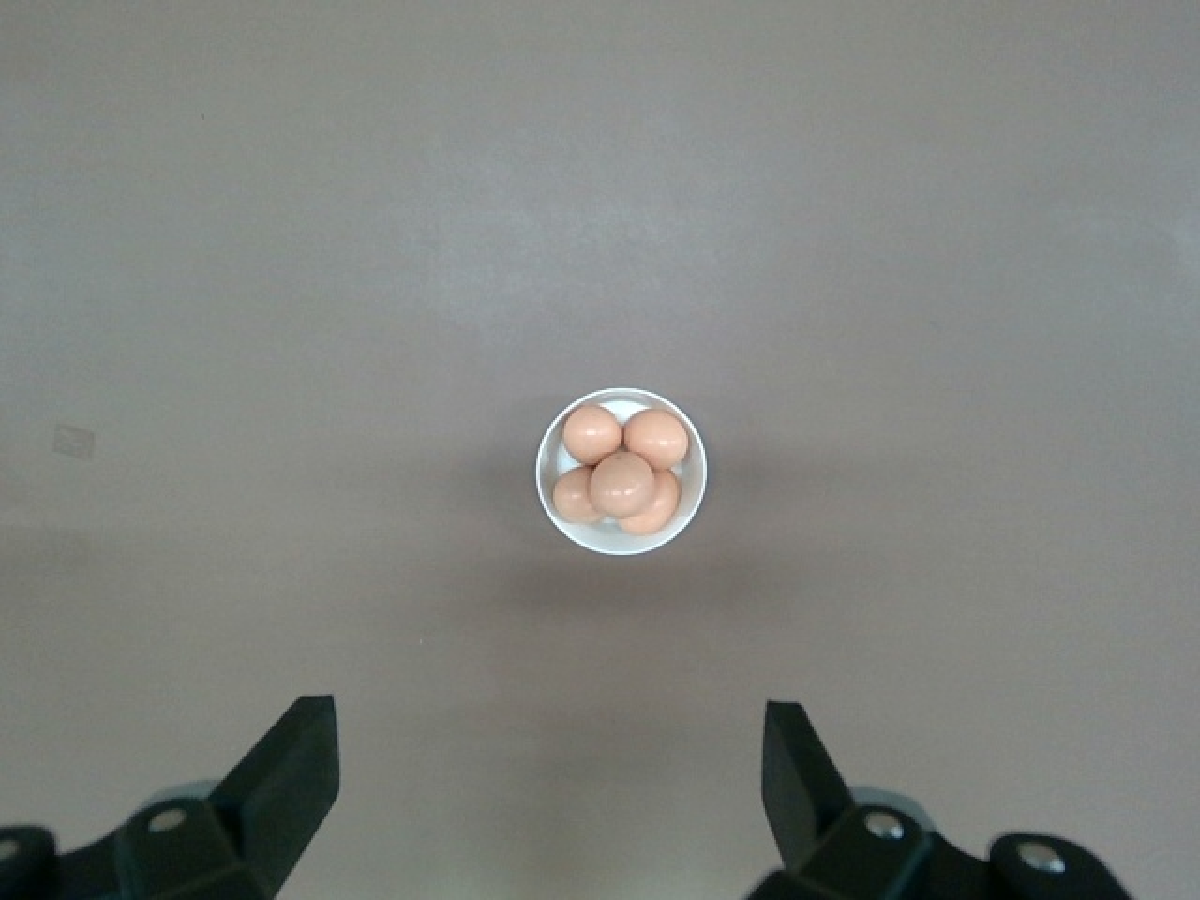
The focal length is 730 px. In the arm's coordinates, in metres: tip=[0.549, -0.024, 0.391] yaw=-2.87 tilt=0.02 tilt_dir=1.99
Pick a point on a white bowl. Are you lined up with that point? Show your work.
White bowl: at (606, 539)
Spot straight below the gripper: (583, 471)
Offset right in the picture ~ 0.016 m
Offset up in the picture ~ -0.051 m
Picture right, in the arm's axes = (cos(yaw), sin(yaw)) = (cos(-2.87), sin(-2.87)) = (-0.963, -0.268)
Picture up, in the arm's axes = (-sin(yaw), cos(yaw)) = (0.268, -0.963)
Move = offset right * picture right + offset up * picture up = 0.016 * (-0.963, -0.268) + (-0.051) * (0.268, -0.963) = (-0.029, 0.045) m
Target = tip + move = (0.549, -0.024) + (-0.029, 0.045) = (0.520, 0.021) m
Length of the move = sqrt((-0.029)**2 + 0.045**2) = 0.054 m
Lined up (within 0.02 m)? 0.054 >= 0.02, so no
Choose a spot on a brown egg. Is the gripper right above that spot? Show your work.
Brown egg: at (623, 479)
Spot straight below the gripper: (583, 471)
Offset right in the picture ~ 0.027 m
Offset up in the picture ~ -0.002 m
Picture right, in the arm's axes = (cos(yaw), sin(yaw)) = (cos(-2.87), sin(-2.87)) = (-0.963, -0.268)
Picture up, in the arm's axes = (-sin(yaw), cos(yaw)) = (0.268, -0.963)
Move = offset right * picture right + offset up * picture up = 0.027 * (-0.963, -0.268) + (-0.002) * (0.268, -0.963) = (-0.027, -0.005) m
Target = tip + move = (0.549, -0.024) + (-0.027, -0.005) = (0.522, -0.029) m
Length of the move = sqrt((-0.027)**2 + (-0.005)**2) = 0.027 m
Lined up (within 0.02 m)? 0.027 >= 0.02, so no
